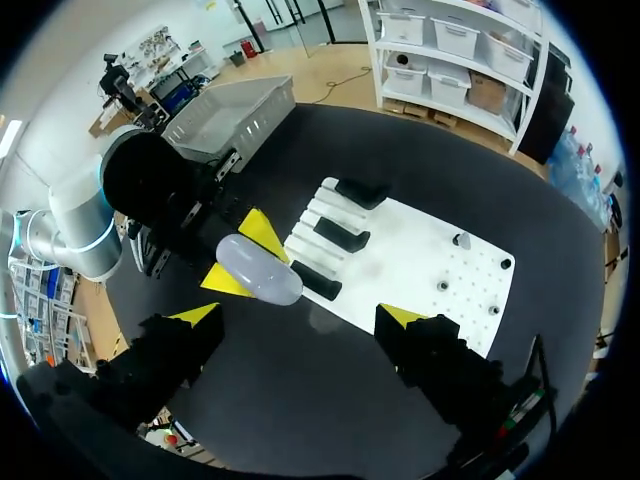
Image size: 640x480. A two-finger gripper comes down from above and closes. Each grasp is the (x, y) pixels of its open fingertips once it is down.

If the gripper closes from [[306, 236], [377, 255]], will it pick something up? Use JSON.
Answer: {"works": true}

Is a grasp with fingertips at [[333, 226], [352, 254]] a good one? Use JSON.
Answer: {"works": false, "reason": "too_narrow"}

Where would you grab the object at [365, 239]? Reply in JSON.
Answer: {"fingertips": [[333, 255], [350, 224]]}

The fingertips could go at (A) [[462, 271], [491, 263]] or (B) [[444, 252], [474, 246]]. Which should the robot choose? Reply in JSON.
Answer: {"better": "B", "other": "misses"}

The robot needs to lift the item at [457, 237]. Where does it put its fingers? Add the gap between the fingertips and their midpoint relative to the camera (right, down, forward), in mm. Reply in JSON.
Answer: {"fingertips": [[441, 247], [473, 239]], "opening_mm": 47, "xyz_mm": [175, 12, 200]}

